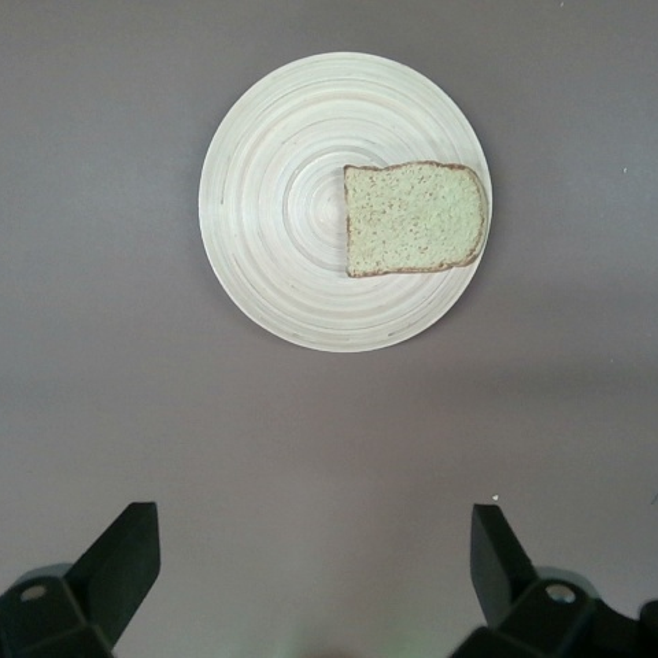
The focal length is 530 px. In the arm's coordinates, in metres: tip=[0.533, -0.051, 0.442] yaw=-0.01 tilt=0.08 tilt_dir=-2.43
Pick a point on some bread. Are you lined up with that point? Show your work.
Bread: at (413, 220)
Spot straight below the gripper: (363, 336)
Error right in the picture: about 0.055 m
Error up in the picture: about 0.123 m
Picture right, in the arm's axes = (cos(yaw), sin(yaw)) = (cos(-0.01), sin(-0.01)) = (1.000, -0.010)
Picture up, in the arm's axes = (-sin(yaw), cos(yaw)) = (0.010, 1.000)
Move = error right * picture right + error up * picture up = 0.055 * (1.000, -0.010) + 0.123 * (0.010, 1.000) = (0.056, 0.122) m
Goal = tip + move = (0.533, -0.051) + (0.056, 0.122) = (0.589, 0.071) m
Length of the move = sqrt(0.056^2 + 0.122^2) = 0.134 m
Lined up (within 0.02 m)? 0.134 >= 0.02, so no
